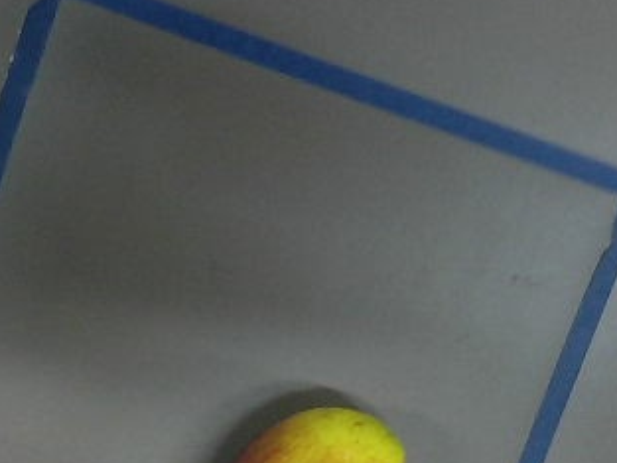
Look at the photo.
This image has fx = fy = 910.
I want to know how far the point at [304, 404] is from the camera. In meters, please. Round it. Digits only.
0.35
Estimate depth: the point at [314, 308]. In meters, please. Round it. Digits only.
0.35
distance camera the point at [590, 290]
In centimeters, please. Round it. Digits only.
36
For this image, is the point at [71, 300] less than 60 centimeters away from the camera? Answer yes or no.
Yes
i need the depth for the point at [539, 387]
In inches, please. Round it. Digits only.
14
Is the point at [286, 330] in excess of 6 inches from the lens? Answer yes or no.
Yes
